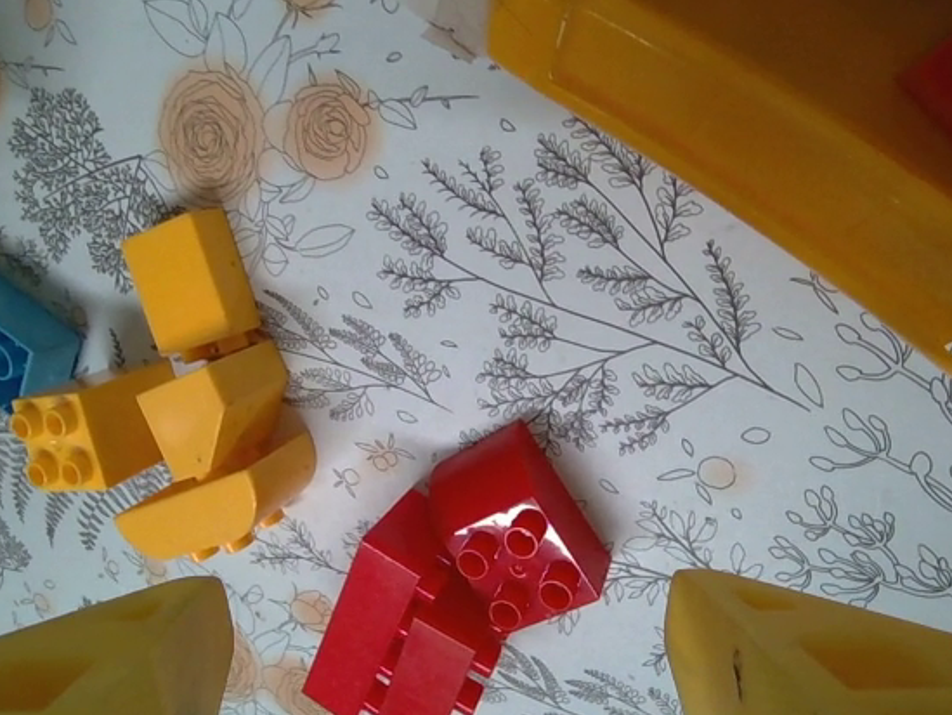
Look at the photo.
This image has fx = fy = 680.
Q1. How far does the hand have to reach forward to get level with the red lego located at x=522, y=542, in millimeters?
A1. 67mm

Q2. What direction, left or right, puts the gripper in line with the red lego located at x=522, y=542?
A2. Right

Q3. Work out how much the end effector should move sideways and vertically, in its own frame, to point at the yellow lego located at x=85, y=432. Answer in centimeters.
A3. Left by 10.7cm and down by 3.8cm

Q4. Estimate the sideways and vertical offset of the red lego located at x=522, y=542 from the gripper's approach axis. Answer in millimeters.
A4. Right by 21mm and down by 47mm

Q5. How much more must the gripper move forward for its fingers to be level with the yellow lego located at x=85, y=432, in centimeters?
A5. 10.4cm

